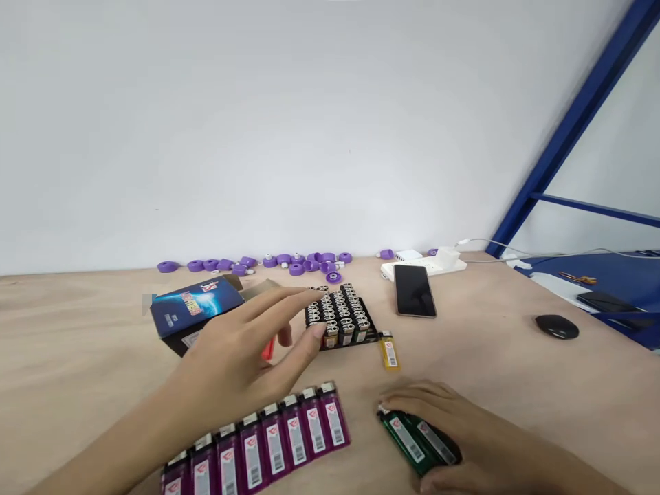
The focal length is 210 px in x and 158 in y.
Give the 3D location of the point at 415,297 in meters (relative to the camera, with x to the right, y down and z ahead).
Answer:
(0.183, 0.140, 0.440)

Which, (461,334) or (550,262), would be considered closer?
(461,334)

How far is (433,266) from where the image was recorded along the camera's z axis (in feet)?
1.790

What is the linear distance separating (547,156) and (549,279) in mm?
448

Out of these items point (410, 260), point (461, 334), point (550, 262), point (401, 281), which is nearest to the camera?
point (461, 334)

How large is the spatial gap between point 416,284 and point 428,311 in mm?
80

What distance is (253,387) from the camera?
141mm

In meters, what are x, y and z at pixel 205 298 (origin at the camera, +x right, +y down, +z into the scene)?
(-0.212, 0.117, 0.384)

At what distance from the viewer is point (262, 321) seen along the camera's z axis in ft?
0.473

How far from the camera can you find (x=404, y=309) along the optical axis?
42.5cm

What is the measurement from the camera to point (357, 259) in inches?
24.66

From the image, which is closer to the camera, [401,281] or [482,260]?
[401,281]

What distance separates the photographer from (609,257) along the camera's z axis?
0.709m

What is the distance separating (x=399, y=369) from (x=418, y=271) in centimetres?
27.1

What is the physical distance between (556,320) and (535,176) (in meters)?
0.447

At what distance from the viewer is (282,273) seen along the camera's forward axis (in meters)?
0.572

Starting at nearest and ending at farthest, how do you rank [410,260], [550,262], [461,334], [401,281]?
[461,334] → [401,281] → [410,260] → [550,262]

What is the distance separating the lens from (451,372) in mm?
305

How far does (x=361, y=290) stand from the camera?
0.494 metres

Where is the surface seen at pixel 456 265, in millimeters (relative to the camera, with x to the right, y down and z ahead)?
(332, 64, 534)

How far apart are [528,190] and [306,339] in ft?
2.338

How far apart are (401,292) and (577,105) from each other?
2.044ft

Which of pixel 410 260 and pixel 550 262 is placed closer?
pixel 410 260
